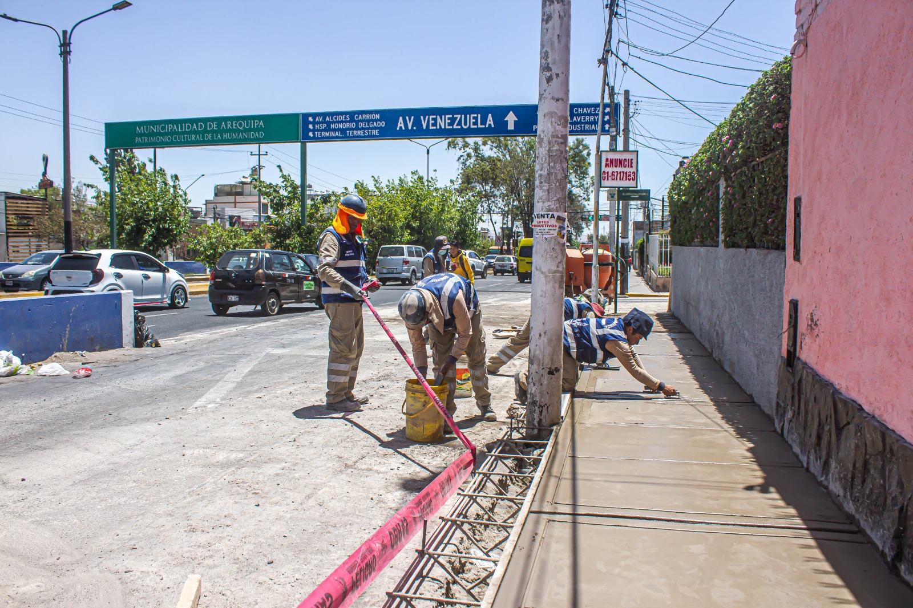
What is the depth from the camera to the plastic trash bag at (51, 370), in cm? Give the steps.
Edge pixels: (37, 373), (69, 371)
Actual size parallel to the image plane ≈ 37.8 cm
Size in pixels = √((69 − 37)² + (373 − 371)²) = 32 px
Focal length ≈ 680 px
Depth = focal length × actual size / size in pixels = 680 × 37.8 / 32 = 803.2 cm
